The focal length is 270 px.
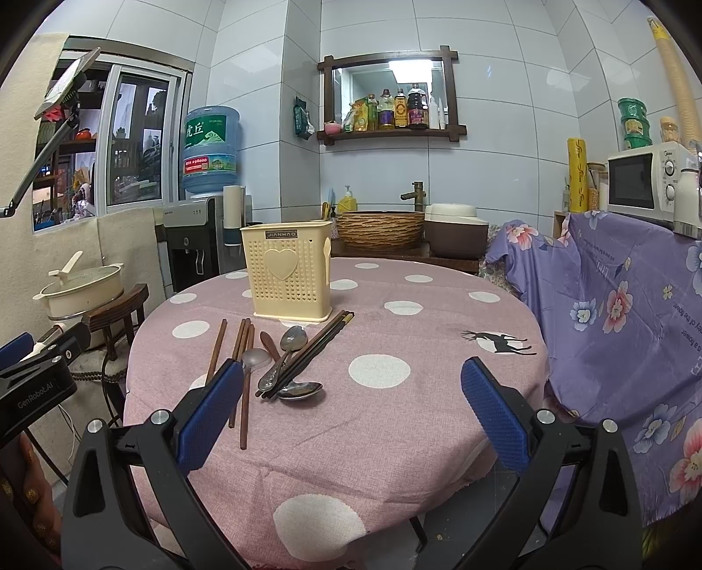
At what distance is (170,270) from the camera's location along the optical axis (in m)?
1.043

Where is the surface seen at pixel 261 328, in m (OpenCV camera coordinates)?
(-0.143, 0.072, 0.410)

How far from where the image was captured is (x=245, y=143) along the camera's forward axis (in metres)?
1.068

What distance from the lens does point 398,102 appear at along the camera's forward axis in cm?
110.9

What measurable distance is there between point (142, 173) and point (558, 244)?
1777 mm

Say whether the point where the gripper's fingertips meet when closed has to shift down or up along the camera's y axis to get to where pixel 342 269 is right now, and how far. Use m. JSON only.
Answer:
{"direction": "up", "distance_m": 0.076}

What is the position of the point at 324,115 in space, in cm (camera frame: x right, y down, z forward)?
(-15.2, -93.8, 129.2)

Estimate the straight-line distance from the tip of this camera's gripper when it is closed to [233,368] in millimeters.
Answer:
58

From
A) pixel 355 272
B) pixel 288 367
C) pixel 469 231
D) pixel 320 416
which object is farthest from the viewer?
pixel 469 231

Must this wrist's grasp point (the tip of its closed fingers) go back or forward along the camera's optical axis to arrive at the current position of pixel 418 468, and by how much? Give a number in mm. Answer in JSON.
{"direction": "forward", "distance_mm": 42}

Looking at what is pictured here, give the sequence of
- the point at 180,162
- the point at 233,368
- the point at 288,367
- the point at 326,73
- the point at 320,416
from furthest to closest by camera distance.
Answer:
1. the point at 326,73
2. the point at 180,162
3. the point at 288,367
4. the point at 320,416
5. the point at 233,368

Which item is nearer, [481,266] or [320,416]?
[320,416]

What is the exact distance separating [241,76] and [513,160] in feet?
4.719

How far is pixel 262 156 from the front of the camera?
106.3cm

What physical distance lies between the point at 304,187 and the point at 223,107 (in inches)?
22.51

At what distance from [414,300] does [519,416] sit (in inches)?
18.11

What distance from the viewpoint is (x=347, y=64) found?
3.742 ft

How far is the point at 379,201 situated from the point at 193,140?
96.2 cm

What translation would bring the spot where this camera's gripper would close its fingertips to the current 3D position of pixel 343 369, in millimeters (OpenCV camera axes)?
(-11, 65, 176)

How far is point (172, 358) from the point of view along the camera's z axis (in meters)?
0.307

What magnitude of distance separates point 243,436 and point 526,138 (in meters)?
1.558

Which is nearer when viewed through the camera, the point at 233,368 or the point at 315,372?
the point at 233,368

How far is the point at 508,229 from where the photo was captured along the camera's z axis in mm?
843

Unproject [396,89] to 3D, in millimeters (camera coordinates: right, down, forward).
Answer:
(237, -1024, 1146)

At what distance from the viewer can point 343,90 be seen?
123.9cm

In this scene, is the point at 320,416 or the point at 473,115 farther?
the point at 473,115

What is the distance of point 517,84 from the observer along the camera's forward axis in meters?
0.928
